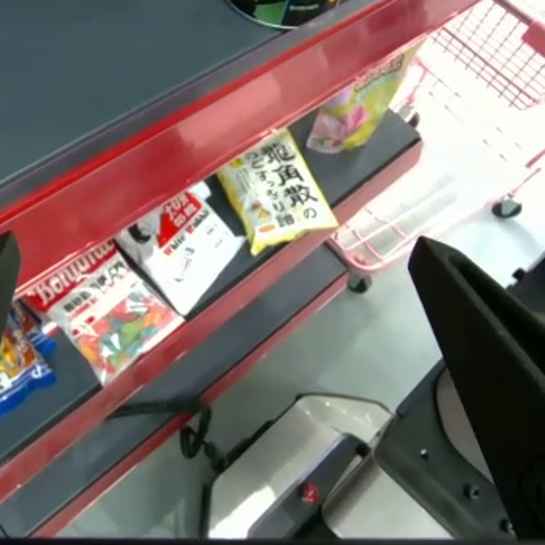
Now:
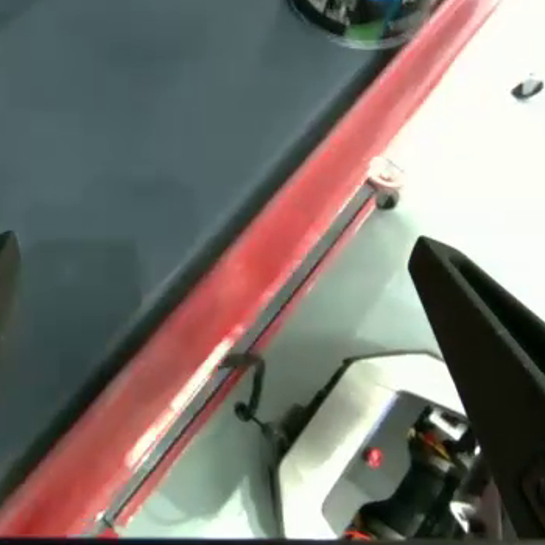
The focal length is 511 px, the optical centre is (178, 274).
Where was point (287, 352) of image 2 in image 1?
[244, 381]
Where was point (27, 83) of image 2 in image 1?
out of view
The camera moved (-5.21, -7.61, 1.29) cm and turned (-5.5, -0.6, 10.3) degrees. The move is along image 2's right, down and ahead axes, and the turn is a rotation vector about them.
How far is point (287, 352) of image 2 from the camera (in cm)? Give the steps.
Match in image 1: (244, 381)
Lens distortion: small
Corrected for the turn = (244, 381) rotated by (5.5, 0.6, -10.3) degrees = (262, 317)
Parallax in y = 317 - 352 = -35 px
Pixels from centre = 317 - 274 = 43 px
Depth = (focal length * move down - pixels from centre * move ahead) / parallax = (511 * (-7.61) - 43 * 1.29) / (-35) = (-3888.71 - 55.47) / (-35) = -3944.18 / (-35) = 112.7 cm
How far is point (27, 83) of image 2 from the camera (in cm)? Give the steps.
Match in image 1: out of view, so can't triangulate
Depth ~ 23.3 cm
